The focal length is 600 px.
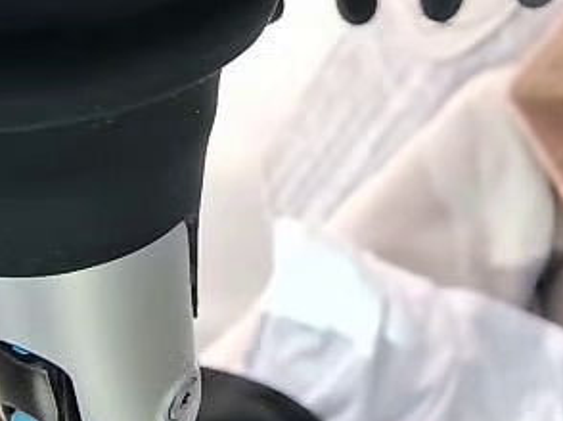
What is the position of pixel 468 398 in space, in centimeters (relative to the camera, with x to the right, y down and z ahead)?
(12.6, 12.6, 40.4)

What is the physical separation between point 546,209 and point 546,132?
6.4cm

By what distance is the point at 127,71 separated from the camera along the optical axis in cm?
5.7

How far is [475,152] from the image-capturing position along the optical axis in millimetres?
466

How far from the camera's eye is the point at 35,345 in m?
0.08

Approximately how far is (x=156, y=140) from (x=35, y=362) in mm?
32

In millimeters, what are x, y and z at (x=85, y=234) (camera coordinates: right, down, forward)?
(-21, 2, 68)

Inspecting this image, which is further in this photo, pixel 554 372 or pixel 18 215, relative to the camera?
pixel 554 372

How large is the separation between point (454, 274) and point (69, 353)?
1.309ft

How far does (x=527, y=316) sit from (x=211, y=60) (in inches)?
15.91

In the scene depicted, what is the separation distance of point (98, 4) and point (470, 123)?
1.511 ft

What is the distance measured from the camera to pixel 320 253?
1.394 ft

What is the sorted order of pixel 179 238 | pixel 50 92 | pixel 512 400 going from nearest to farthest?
pixel 50 92, pixel 179 238, pixel 512 400

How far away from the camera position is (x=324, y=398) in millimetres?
393

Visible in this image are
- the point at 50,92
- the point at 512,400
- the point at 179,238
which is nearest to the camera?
the point at 50,92

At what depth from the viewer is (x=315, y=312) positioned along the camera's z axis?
0.42 m

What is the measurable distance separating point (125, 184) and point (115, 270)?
11mm

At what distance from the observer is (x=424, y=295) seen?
0.43 m

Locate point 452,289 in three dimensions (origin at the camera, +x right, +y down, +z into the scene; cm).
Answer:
(12.7, 5.9, 43.8)

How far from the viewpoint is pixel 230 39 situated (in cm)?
6.4

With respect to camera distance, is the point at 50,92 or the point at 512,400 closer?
the point at 50,92

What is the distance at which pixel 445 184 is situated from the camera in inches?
18.61

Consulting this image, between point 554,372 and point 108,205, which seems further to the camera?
point 554,372
